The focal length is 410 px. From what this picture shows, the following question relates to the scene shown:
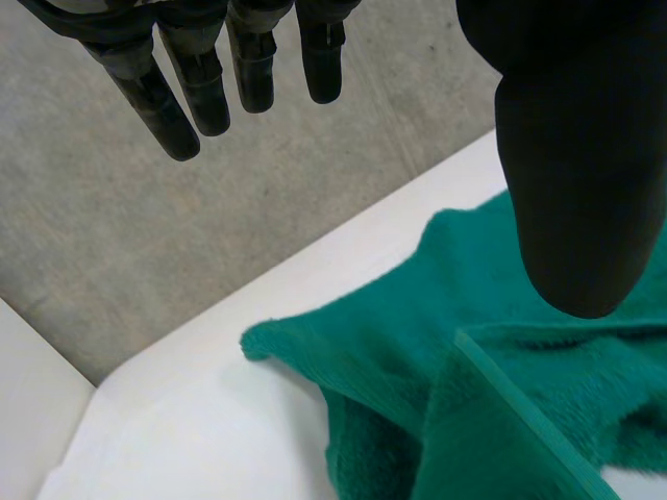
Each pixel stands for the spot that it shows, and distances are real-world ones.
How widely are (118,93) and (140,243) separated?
191mm

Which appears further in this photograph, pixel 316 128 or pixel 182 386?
pixel 316 128

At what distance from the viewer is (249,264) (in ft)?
1.987

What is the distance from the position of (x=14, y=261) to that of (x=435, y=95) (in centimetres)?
61.3

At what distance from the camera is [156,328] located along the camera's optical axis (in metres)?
0.599

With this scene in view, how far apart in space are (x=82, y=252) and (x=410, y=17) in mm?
540

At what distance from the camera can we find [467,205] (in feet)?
1.546

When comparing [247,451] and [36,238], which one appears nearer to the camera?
[247,451]

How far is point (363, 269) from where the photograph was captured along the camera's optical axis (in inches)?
18.43

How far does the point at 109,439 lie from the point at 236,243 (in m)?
0.282

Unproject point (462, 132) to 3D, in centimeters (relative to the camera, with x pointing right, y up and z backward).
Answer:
(19.6, 18.5, -62.6)

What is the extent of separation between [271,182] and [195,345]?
240 mm

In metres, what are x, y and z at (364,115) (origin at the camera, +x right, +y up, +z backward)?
(0.042, 0.196, -0.577)

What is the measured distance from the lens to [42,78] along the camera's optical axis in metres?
0.465

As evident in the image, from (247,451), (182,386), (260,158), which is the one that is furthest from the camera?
(260,158)

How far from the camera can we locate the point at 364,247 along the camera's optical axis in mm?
516

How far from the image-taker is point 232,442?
32.7 cm

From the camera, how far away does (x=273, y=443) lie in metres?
0.305

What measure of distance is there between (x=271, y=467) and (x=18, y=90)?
495 mm

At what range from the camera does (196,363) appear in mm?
477

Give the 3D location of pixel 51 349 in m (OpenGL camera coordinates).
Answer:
(-0.383, -0.130, -0.548)

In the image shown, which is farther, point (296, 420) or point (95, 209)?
point (95, 209)

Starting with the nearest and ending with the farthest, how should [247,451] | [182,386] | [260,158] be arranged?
[247,451] < [182,386] < [260,158]
